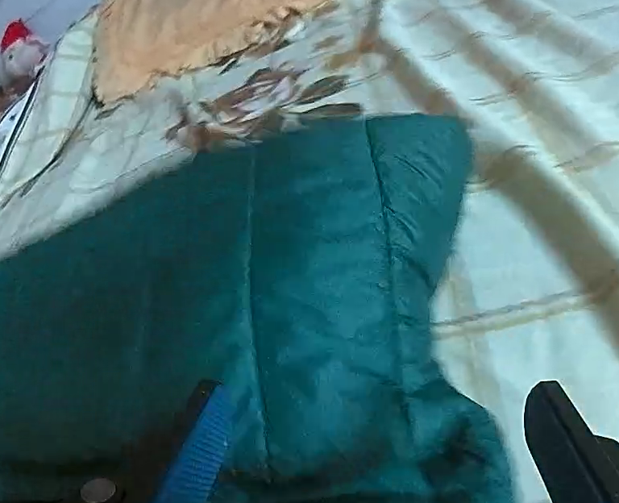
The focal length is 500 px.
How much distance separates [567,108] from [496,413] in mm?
211

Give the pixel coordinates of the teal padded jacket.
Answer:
[173, 301]

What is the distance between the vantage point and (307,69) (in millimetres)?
505

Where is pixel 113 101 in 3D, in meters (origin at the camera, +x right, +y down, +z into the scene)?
(-0.399, -0.296, 0.913)

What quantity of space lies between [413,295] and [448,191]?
0.07 metres

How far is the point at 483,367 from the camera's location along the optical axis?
0.21 m

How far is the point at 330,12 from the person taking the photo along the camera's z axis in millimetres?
756

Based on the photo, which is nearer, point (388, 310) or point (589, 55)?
point (388, 310)

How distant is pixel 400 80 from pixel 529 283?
24.0 centimetres

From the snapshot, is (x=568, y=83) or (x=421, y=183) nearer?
(x=421, y=183)

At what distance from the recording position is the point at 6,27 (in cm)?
111.0

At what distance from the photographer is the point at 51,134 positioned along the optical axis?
905 mm

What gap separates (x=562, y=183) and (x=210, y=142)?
0.32 m

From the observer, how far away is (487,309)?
0.23 metres

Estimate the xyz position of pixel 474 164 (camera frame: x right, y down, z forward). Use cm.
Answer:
(9.9, -5.3, 28.8)

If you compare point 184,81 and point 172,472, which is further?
point 184,81

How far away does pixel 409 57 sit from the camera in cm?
40.5

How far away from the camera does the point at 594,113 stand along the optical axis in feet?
0.91
